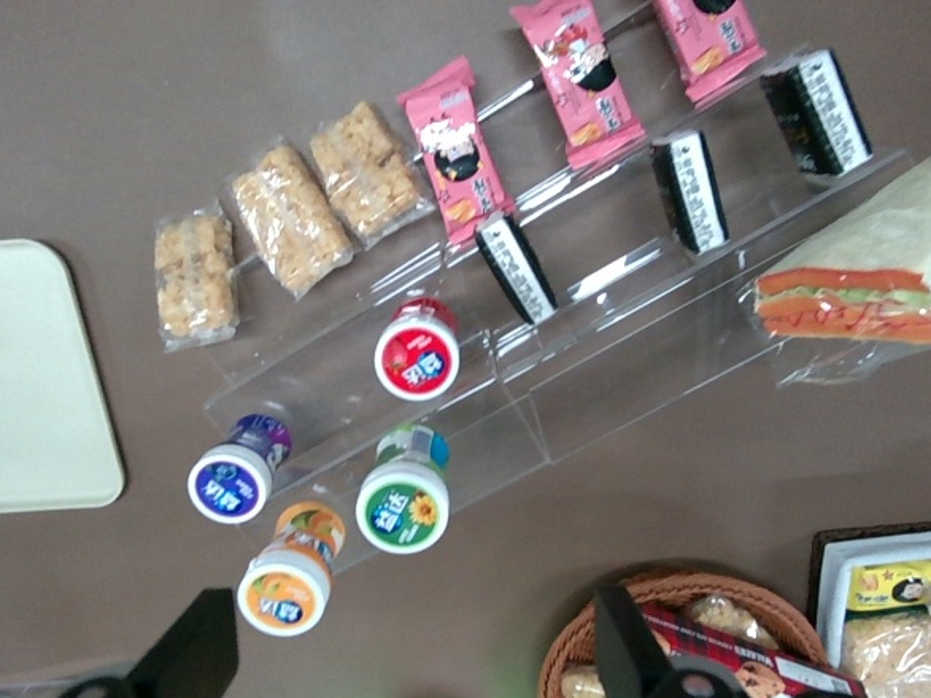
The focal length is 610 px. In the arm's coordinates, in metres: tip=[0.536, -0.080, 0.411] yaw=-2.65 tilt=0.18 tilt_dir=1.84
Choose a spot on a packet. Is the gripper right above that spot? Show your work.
Packet: at (564, 32)
Spot straight below the gripper: (461, 347)
Error right in the image ≈ 0.073 m
Error up in the image ≈ 0.202 m
Image right, in the arm's axes = (cos(yaw), sin(yaw)) = (cos(-2.65), sin(-2.65)) = (-0.882, -0.472)
Image up, in the arm's axes = (-sin(yaw), cos(yaw)) = (0.472, -0.882)
Move = error right × image right + error up × image up = 0.073 × (-0.882, -0.472) + 0.202 × (0.472, -0.882) = (0.031, -0.213) m
Goal = tip + move = (0.536, -0.080) + (0.031, -0.213) = (0.567, -0.293) m
Length of the move = √(0.031² + (-0.213)²) = 0.215 m
Lined up (within 0.02 m)? 0.215 ≥ 0.02, so no
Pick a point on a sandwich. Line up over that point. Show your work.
Sandwich: at (877, 277)
Spot straight below the gripper: (461, 347)
Error right in the image ≈ 0.218 m
Error up in the image ≈ 0.051 m
Image right, in the arm's axes = (cos(yaw), sin(yaw)) = (cos(-2.65), sin(-2.65)) = (-0.882, -0.472)
Image up, in the arm's axes = (-sin(yaw), cos(yaw)) = (0.472, -0.882)
Move = error right × image right + error up × image up = 0.218 × (-0.882, -0.472) + 0.051 × (0.472, -0.882) = (-0.168, -0.148) m
Goal = tip + move = (0.536, -0.080) + (-0.168, -0.148) = (0.368, -0.228) m
Length of the move = √((-0.168)² + (-0.148)²) = 0.224 m
Already lined up (within 0.02 m)? 0.224 ≥ 0.02, so no
